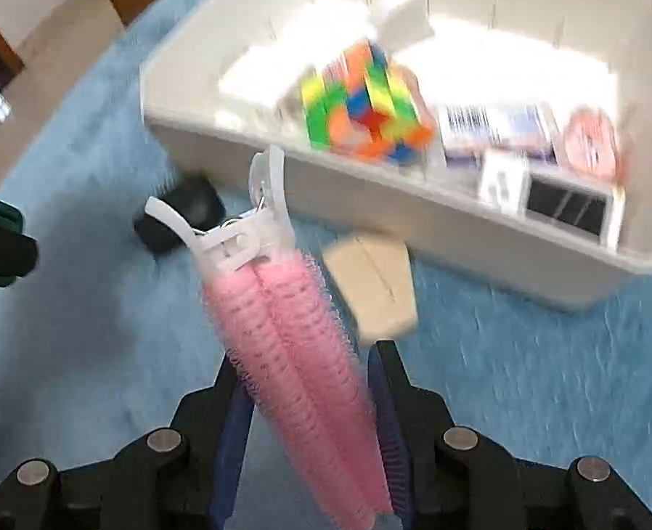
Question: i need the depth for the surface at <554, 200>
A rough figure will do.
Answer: 22 cm

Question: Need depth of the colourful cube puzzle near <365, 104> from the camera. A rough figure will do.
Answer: 22 cm

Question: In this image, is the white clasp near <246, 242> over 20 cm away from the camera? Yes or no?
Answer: no

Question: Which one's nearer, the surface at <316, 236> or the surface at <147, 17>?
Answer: the surface at <316, 236>

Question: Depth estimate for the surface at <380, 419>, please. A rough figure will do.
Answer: 10 cm

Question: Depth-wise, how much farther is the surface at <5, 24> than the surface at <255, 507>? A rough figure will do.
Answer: 130 cm

